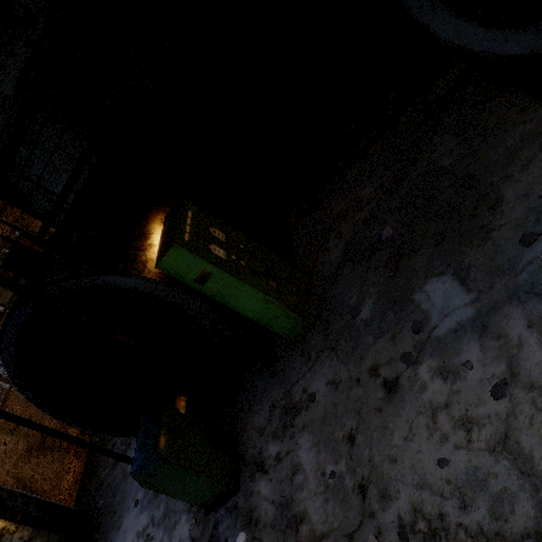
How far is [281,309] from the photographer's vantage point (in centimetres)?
654

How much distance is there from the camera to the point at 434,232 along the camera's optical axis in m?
5.77

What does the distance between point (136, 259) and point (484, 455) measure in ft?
15.0

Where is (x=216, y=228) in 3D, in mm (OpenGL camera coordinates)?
(-841, 647, -6820)

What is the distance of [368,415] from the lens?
5.17 metres

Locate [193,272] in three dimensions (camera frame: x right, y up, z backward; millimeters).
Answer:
(-1049, -17, -6028)

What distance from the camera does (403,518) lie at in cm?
425

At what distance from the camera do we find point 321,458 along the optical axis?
542 cm

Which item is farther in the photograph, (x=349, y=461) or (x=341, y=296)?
(x=341, y=296)

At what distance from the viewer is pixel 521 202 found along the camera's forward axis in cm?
496

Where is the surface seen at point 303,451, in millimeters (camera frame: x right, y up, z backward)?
(379, -2210, -5703)

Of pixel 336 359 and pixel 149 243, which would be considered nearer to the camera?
pixel 336 359

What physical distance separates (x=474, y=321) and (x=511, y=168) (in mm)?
1853

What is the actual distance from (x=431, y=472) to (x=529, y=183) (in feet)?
10.1

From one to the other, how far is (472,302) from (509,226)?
880 millimetres

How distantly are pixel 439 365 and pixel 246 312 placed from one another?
2.71m

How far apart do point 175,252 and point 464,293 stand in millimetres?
3380

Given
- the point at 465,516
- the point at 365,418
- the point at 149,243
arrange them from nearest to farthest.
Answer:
the point at 465,516, the point at 365,418, the point at 149,243

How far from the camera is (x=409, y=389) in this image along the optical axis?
490 cm

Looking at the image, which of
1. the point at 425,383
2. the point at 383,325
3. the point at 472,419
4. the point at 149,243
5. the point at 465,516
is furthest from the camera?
the point at 149,243

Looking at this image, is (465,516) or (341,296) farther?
(341,296)

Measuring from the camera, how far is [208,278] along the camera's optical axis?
6104mm

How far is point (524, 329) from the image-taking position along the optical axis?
4248 millimetres
